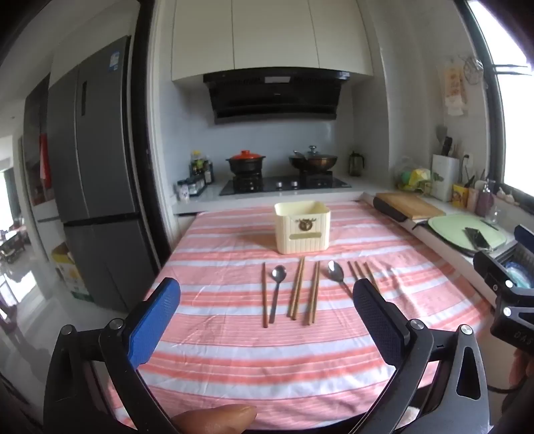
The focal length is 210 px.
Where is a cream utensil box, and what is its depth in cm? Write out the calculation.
Location: (303, 223)
Edges: (275, 228), (330, 224)
Size in pixels = √((330 − 275)² + (228 − 224)²) = 55 px
Actual size ≈ 16.0 cm
Depth = focal length × actual size ÷ size in pixels = 210 × 16.0 ÷ 55 = 61.1 cm
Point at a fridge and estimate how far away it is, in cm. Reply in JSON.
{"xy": [102, 216], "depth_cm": 93.8}
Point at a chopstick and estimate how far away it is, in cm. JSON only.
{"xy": [264, 270], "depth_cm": 54.0}
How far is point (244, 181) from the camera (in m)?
1.222
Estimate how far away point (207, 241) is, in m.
0.707
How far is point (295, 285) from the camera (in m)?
0.471
